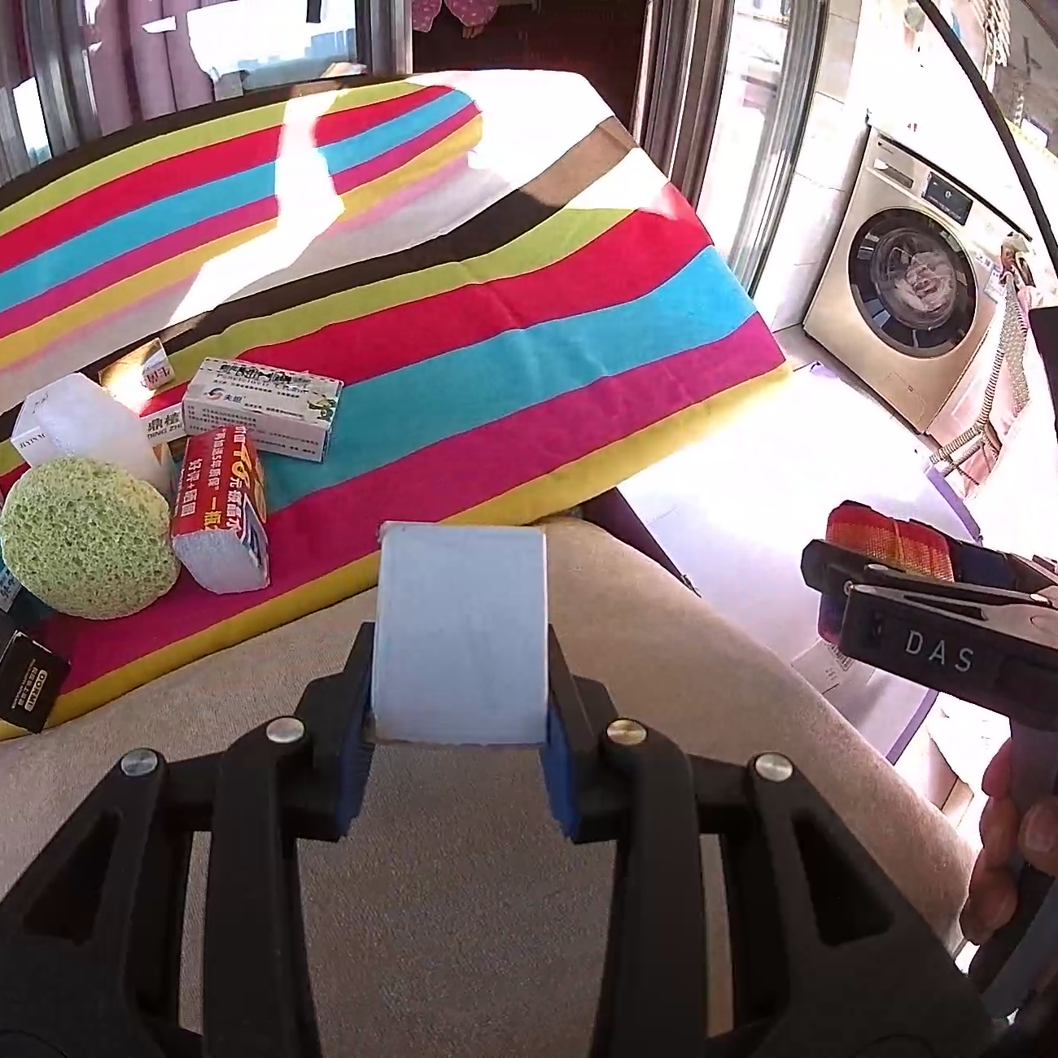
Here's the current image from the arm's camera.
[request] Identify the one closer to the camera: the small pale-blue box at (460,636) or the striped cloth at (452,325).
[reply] the small pale-blue box
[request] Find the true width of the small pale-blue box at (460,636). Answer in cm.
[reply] 3.4 centimeters
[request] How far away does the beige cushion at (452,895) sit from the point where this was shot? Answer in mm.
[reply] 110 millimeters
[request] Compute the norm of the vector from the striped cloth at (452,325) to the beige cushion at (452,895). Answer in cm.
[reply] 29.7 centimeters
